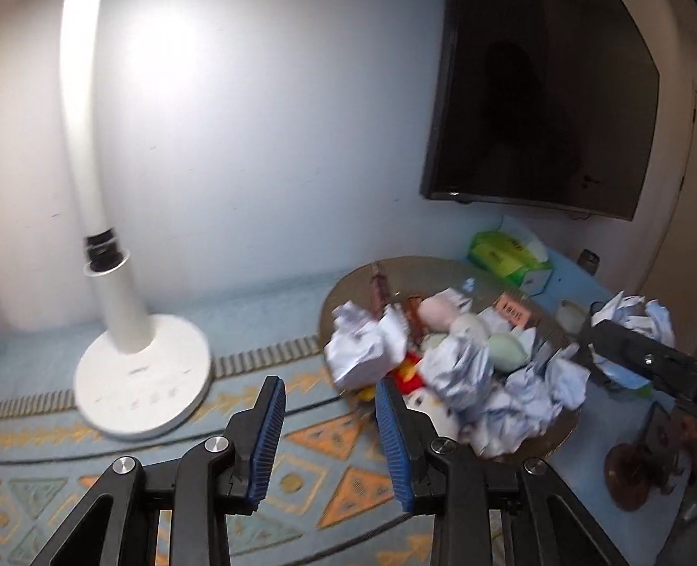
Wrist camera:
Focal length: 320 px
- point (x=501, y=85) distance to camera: 26.6cm
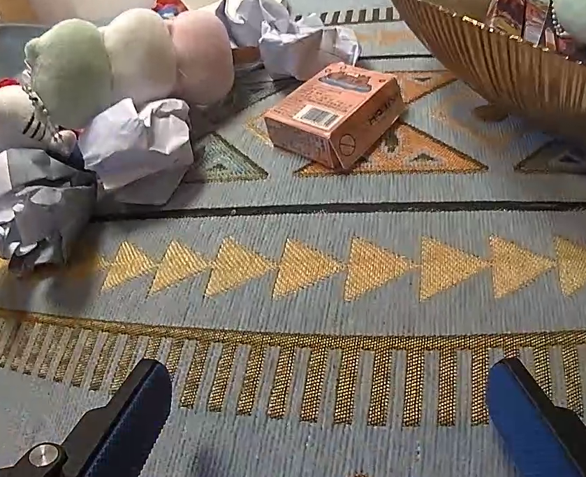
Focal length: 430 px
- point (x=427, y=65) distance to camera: 23.8cm
